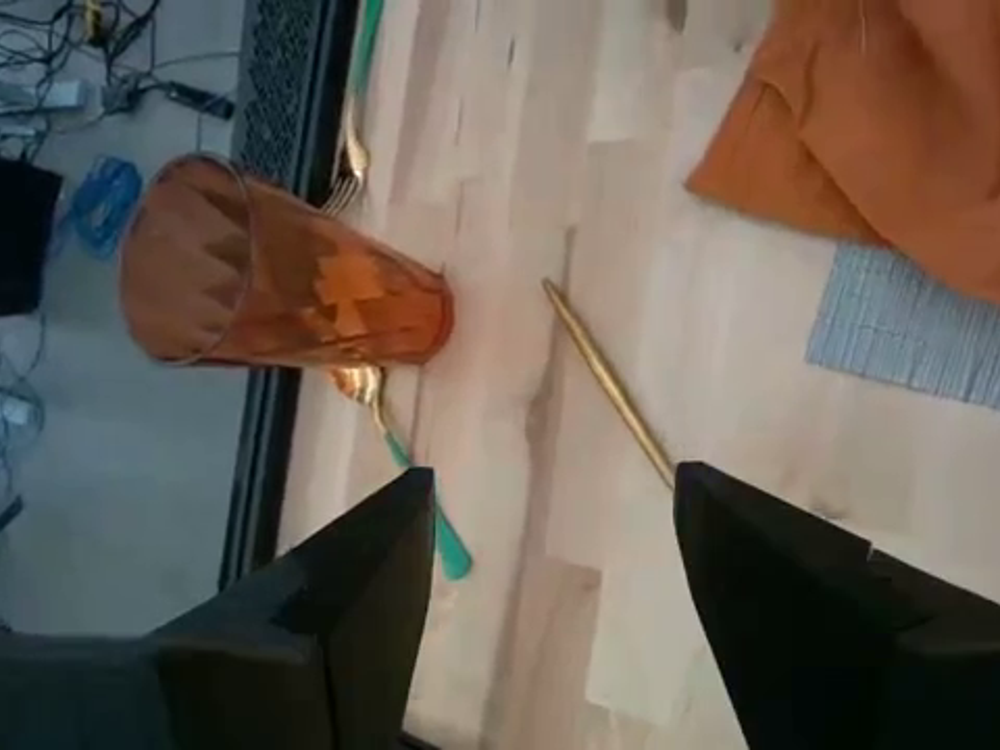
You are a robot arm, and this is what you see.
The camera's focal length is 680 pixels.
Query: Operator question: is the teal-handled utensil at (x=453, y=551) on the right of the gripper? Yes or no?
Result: no
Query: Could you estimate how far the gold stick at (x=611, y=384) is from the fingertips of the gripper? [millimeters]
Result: 236 mm
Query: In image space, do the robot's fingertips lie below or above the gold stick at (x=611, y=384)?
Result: below
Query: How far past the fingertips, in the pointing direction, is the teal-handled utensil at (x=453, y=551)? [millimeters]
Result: 232 mm
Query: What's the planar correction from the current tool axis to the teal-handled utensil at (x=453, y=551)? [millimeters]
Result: 36 mm left and 167 mm down
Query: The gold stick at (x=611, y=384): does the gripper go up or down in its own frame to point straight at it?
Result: down
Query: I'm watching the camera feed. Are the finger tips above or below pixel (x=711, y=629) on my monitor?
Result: above
